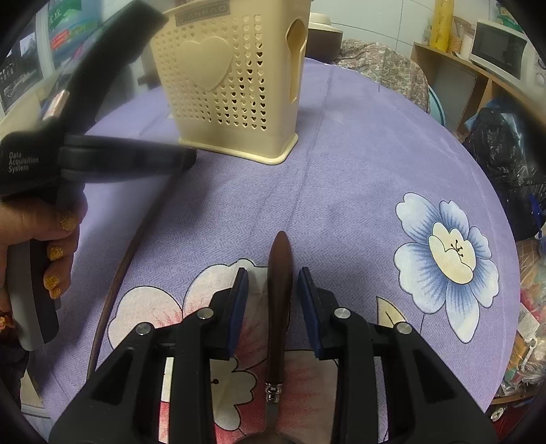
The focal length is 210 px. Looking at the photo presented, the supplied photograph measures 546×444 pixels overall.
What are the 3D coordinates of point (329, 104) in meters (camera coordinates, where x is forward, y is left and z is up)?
(0.274, -0.085, 0.175)

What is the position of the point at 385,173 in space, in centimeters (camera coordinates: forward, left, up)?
(18.5, -11.3, 4.7)

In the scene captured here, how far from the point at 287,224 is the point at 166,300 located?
0.330 ft

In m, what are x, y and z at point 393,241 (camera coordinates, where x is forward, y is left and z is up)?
(0.142, -0.092, -0.016)

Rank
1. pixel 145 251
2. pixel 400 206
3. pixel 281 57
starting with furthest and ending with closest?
1. pixel 400 206
2. pixel 145 251
3. pixel 281 57

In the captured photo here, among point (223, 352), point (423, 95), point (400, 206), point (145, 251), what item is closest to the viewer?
point (223, 352)

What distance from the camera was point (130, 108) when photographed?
0.323m

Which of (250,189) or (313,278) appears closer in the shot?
(313,278)

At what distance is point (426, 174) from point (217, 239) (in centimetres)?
23.0

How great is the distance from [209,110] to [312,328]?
0.187 metres

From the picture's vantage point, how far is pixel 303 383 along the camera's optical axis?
0.295 feet

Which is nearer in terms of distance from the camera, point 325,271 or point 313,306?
point 313,306

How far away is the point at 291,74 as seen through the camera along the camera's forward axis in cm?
13.8

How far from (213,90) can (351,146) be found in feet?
0.505

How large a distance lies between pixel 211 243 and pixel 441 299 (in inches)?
6.97

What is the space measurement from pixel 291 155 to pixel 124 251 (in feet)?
0.575

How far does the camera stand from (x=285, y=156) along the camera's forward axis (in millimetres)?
194

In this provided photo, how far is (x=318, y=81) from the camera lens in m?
0.340

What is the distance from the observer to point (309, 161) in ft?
0.635

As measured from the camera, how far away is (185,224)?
0.153 meters

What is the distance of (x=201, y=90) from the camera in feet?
0.492

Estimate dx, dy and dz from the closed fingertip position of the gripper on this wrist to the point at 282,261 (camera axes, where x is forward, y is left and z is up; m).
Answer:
(0.000, -0.005, 0.011)

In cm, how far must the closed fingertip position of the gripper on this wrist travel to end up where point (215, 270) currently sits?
3.9

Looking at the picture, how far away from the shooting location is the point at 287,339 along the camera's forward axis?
106 millimetres

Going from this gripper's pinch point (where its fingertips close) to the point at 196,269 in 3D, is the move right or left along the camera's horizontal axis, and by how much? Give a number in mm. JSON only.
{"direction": "left", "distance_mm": 52}

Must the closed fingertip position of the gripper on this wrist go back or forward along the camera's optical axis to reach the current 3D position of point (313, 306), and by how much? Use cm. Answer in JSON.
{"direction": "back", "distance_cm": 4.5}

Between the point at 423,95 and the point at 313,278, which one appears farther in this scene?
the point at 423,95
